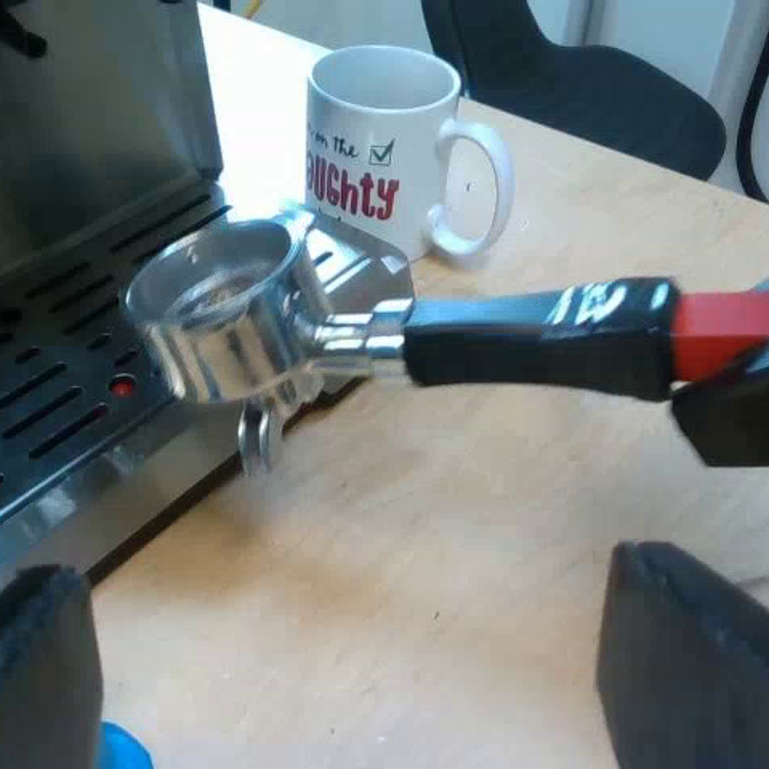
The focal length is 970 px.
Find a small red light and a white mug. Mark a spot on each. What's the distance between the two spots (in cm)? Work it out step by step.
Small red light: at (124, 383), depth ≈ 38.9 cm
White mug: at (383, 127), depth ≈ 49.2 cm
Gap across the image ≈ 17.2 cm
Depth gap = 49.2 − 38.9 = 10.3 cm
Total distance = √(gap across the image² + depth gap²) = √(17.2² + 10.3²) = 20.0 cm
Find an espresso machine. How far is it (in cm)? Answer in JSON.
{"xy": [2, 152], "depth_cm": 40.6}
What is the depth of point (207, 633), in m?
0.37
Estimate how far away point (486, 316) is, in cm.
28.4
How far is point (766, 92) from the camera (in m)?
1.33
